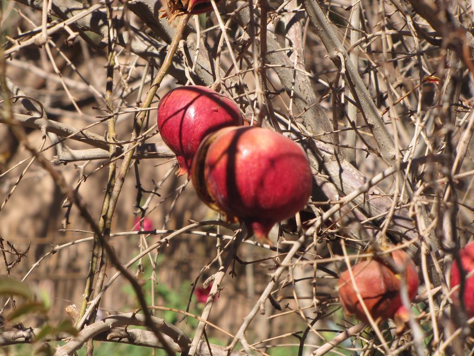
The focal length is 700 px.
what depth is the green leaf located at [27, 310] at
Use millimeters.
I'd estimate 453 millimeters.
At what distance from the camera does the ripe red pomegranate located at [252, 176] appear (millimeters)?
Looks like 467 millimeters.
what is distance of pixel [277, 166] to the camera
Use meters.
0.469 meters.
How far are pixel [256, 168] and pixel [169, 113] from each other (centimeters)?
I get 12.9 centimeters.
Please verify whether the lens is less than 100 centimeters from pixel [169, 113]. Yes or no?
Yes
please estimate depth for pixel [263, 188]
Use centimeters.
The depth is 46.7 centimeters.
